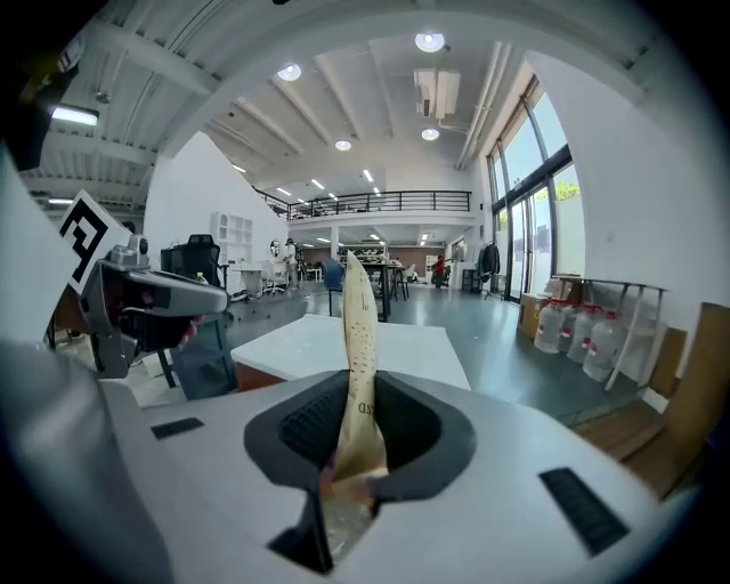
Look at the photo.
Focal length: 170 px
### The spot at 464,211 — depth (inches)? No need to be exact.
202 in

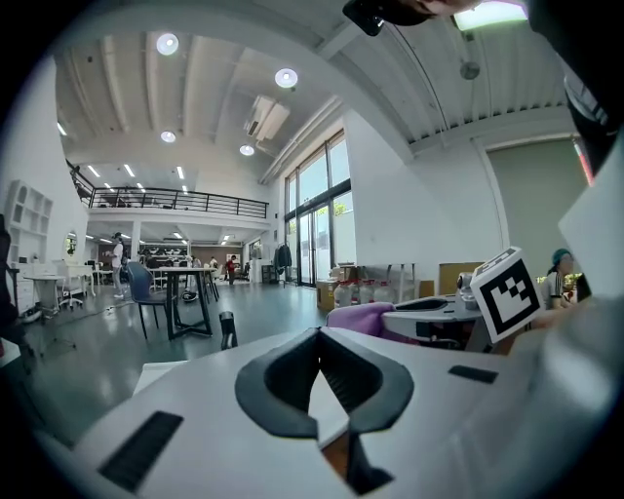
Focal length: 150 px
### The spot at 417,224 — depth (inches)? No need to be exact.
75 in

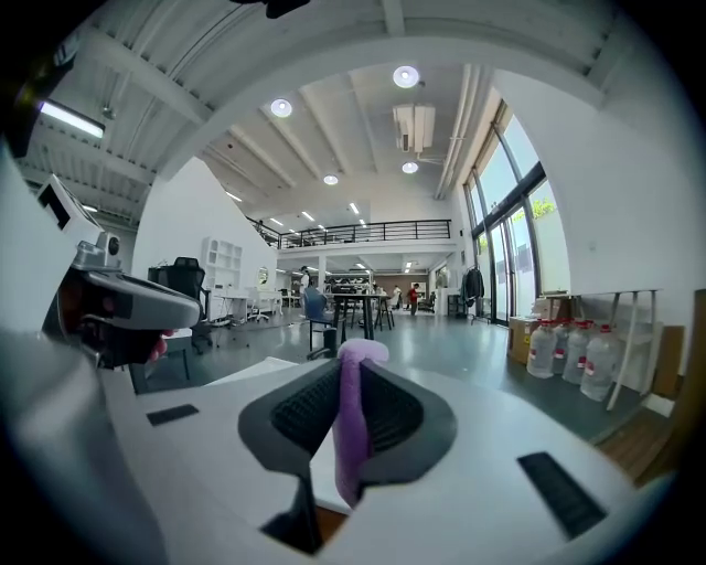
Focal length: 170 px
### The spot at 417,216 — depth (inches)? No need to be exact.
235 in

